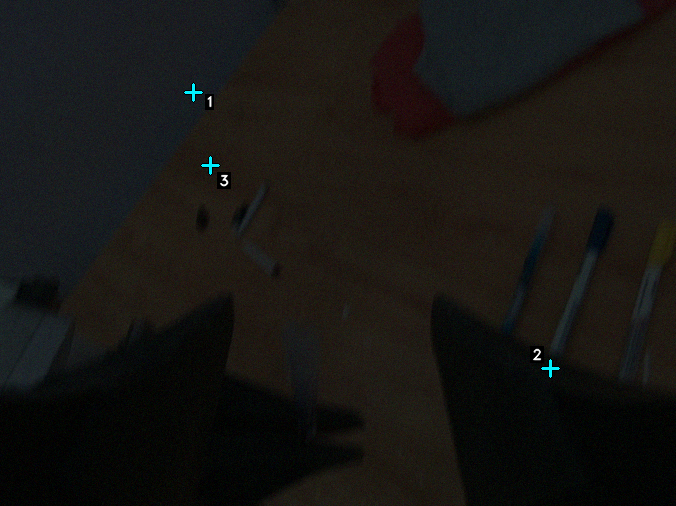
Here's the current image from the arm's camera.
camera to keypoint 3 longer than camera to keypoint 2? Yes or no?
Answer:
yes
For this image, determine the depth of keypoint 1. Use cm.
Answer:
77.8
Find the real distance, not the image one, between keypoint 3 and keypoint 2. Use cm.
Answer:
65.0
